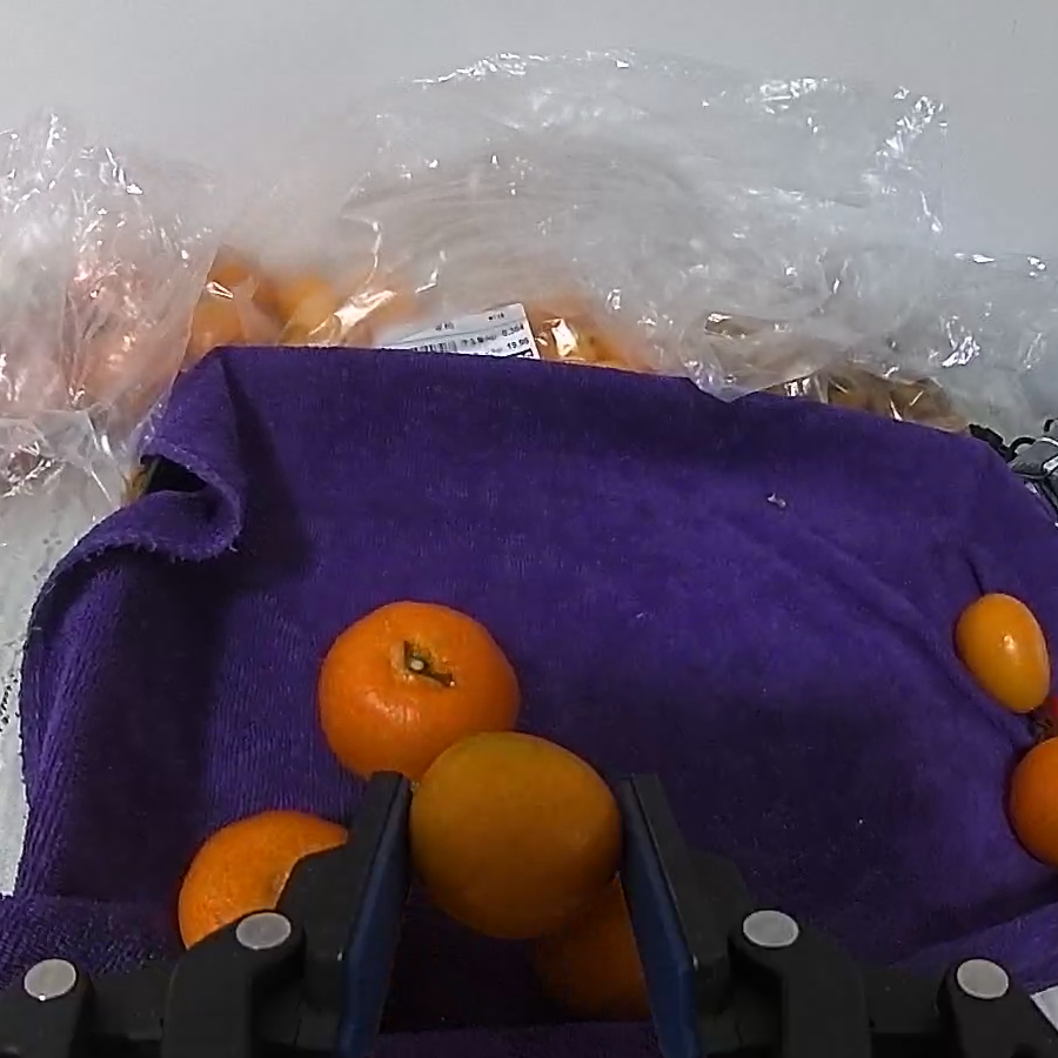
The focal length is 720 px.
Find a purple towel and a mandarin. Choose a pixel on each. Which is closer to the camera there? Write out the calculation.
Purple towel: pixel (643, 570), depth ≈ 22.0 cm
Mandarin: pixel (419, 690), depth ≈ 13.6 cm
Depths: 13.6 < 22.0
Closer: mandarin
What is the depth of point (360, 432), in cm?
22.3
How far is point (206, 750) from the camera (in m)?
0.152
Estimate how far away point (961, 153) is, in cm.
29.4
